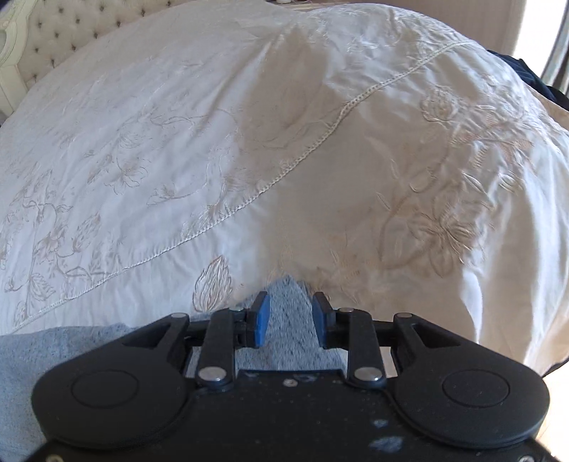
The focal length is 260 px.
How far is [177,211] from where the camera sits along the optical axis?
300mm

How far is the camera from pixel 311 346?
19.8cm

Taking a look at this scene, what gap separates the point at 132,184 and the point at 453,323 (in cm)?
41.3

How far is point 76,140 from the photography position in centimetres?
41.8

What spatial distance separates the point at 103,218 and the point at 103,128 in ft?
0.89

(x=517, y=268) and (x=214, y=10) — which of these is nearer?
(x=517, y=268)

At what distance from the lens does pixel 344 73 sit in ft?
0.93

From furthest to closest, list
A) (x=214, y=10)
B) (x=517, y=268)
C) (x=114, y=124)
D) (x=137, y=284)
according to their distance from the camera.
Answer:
(x=214, y=10) > (x=114, y=124) > (x=137, y=284) > (x=517, y=268)

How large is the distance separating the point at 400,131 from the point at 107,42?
150.6cm

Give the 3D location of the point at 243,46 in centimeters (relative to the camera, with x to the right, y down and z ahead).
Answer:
(-11.7, -45.7, 52.5)

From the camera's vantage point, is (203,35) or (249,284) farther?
(203,35)

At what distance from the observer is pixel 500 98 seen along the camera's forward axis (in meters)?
0.17

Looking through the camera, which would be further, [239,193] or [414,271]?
[239,193]

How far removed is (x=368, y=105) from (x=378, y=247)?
5.90 inches

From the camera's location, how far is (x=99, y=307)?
23.5 centimetres

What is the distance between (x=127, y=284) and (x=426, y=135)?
333 millimetres

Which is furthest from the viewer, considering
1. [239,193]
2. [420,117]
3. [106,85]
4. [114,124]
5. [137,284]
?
[106,85]

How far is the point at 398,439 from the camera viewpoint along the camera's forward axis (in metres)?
0.04

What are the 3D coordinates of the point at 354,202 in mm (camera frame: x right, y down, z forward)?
(57, -27, 233)

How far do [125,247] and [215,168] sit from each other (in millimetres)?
155

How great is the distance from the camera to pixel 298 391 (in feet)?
0.17

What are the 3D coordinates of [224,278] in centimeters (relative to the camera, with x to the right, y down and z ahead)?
(-6.4, 4.4, 24.8)

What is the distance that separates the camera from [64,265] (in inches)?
10.41
